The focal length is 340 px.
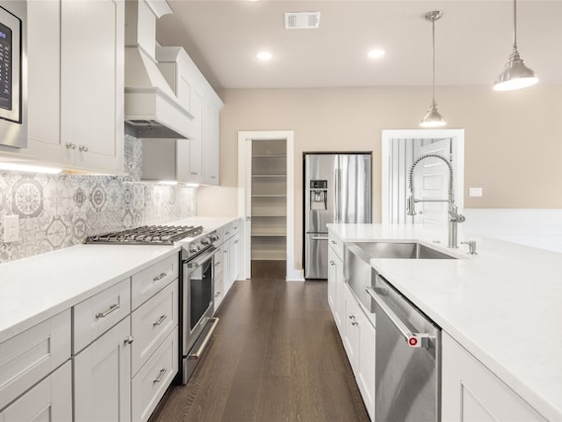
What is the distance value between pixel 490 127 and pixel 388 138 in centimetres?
133

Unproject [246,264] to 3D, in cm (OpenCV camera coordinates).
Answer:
(-49, 75, 469)

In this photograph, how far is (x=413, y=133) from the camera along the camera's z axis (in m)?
4.54

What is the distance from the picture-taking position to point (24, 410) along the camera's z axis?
842 mm

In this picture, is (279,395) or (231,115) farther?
(231,115)

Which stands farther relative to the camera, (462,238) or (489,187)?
(489,187)

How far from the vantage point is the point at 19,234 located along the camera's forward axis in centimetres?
153

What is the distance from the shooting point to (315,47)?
3.33 meters

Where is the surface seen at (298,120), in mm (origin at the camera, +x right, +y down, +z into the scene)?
(238, -1238, 4580)

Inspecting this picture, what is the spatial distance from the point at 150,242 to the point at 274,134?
2.92 metres

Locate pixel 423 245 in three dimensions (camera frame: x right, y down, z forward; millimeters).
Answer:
(961, 234, 2305)

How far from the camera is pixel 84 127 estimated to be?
1518 millimetres

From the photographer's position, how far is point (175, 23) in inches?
112

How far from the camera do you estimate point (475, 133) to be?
4545 millimetres

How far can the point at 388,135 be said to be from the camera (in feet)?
15.0

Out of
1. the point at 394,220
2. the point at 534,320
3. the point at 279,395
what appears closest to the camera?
the point at 534,320

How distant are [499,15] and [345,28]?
1.23 m

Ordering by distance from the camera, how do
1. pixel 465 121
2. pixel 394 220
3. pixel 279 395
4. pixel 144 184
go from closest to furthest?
pixel 279 395
pixel 144 184
pixel 465 121
pixel 394 220

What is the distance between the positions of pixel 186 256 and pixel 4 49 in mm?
1316

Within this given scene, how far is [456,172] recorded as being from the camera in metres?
4.53

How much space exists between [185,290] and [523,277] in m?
1.69

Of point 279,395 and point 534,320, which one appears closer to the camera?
point 534,320

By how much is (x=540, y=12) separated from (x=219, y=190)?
12.2ft
